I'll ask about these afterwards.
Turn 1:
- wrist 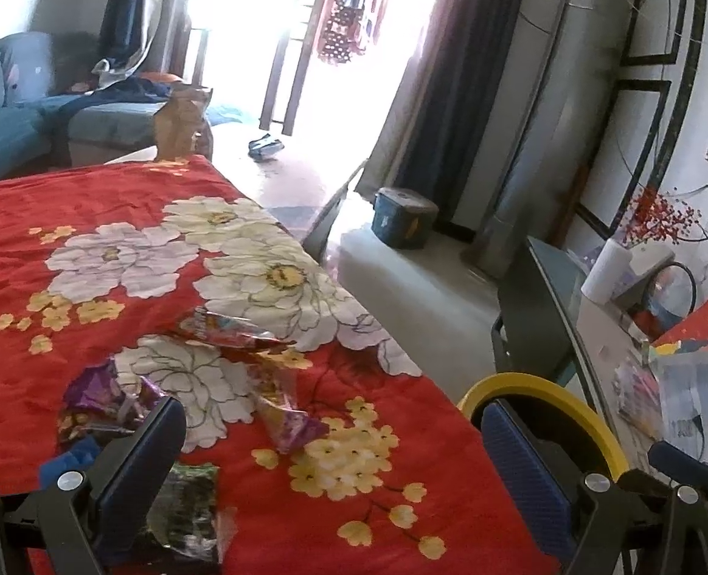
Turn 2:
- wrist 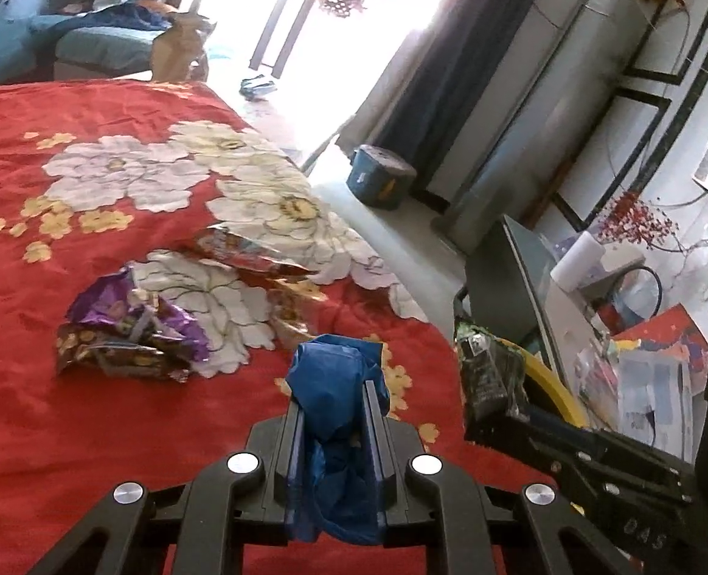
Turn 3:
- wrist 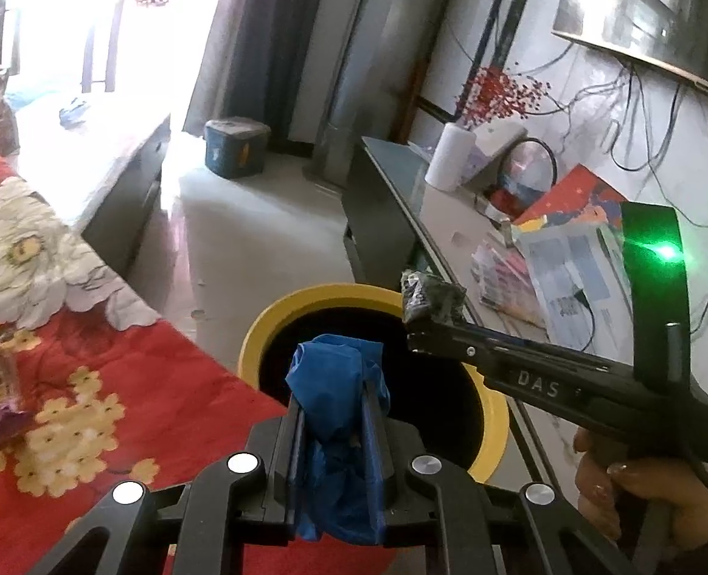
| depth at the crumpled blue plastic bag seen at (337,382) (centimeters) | 11 |
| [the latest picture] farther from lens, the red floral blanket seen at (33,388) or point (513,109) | point (513,109) |
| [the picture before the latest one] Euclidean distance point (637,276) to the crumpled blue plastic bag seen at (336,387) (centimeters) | 130 |
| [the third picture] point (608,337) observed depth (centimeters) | 59 |
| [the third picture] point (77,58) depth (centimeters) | 152 |
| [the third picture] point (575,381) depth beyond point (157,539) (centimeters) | 7 |
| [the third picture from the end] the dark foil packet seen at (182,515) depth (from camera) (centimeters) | 15 |
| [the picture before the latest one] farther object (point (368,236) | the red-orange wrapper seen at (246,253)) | point (368,236) |
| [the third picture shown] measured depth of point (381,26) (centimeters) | 140 |
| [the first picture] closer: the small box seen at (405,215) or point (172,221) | point (172,221) |
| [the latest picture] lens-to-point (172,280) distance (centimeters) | 109 |
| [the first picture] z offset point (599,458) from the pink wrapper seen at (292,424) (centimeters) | 17 |
